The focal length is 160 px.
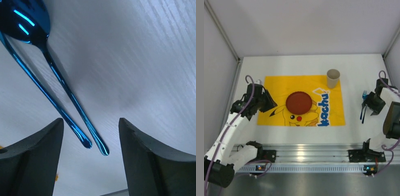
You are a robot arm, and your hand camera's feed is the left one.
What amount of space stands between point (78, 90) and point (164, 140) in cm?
12.2

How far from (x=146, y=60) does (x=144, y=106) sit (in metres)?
0.050

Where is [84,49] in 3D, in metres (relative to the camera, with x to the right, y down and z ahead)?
(-0.010, -0.037, 0.122)

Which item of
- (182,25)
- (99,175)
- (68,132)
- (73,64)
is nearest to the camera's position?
(182,25)

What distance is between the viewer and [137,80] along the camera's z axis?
13.8 cm

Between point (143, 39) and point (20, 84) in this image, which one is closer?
point (143, 39)

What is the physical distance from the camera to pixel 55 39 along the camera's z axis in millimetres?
117

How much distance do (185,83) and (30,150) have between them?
131mm

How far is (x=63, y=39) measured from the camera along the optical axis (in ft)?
0.384

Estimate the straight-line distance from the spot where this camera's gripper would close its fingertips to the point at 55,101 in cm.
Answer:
3.9

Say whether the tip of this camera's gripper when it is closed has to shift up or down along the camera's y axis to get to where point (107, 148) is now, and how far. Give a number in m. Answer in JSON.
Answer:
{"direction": "down", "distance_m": 0.042}

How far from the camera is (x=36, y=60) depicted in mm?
128

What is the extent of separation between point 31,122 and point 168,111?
146 millimetres

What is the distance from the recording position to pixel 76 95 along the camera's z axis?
0.150 metres

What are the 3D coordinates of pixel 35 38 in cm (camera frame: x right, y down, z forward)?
(-4.5, -4.2, 11.3)

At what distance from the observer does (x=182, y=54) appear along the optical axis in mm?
122

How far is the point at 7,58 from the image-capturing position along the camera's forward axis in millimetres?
128

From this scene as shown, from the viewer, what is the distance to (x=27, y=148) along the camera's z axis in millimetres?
78

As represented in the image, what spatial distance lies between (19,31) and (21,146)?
77mm

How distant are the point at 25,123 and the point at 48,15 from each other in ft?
0.400

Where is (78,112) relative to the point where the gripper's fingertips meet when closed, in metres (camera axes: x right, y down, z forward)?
(-0.013, -0.006, 0.014)

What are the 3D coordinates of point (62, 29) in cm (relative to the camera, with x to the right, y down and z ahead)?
(-2.5, -4.8, 11.2)

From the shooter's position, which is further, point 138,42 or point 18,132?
point 18,132

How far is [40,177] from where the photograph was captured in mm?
84

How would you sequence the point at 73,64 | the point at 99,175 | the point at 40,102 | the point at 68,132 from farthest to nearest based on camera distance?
the point at 99,175 → the point at 68,132 → the point at 40,102 → the point at 73,64

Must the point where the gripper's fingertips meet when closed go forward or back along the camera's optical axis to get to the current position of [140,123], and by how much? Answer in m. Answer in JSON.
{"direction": "forward", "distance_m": 0.025}

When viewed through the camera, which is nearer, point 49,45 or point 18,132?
point 49,45
